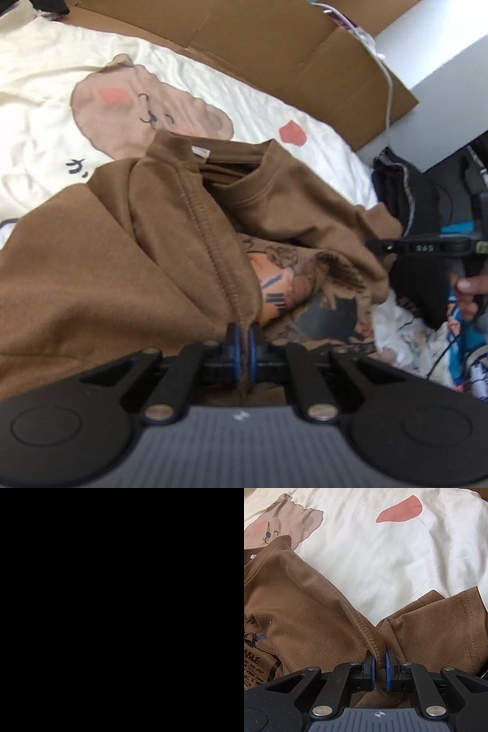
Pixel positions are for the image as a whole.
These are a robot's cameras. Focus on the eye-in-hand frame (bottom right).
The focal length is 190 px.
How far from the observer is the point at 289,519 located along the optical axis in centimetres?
33.4

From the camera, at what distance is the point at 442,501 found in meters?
0.25

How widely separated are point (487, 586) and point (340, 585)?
0.586ft

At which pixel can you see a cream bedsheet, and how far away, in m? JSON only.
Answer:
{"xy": [408, 558], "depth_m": 0.234}

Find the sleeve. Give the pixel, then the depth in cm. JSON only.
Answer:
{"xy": [448, 622], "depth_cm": 13.7}

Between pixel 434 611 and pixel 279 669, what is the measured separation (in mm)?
141

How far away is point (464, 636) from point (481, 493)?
0.961ft

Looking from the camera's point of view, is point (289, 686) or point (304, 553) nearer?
point (289, 686)

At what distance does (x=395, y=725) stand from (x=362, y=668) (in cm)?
5.5

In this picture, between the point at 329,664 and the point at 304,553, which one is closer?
the point at 329,664

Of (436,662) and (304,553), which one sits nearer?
(436,662)

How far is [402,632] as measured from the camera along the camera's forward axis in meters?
0.14

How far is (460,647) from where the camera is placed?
12.8cm

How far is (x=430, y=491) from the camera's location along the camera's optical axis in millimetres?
269

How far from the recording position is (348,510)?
0.997 ft

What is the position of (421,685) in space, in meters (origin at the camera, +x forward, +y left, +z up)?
(0.074, -0.022, -0.031)

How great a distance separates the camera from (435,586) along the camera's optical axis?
0.20 m

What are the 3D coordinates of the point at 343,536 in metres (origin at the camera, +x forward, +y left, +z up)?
(0.279, 0.036, 0.110)

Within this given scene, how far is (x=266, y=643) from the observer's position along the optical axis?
6.60 inches
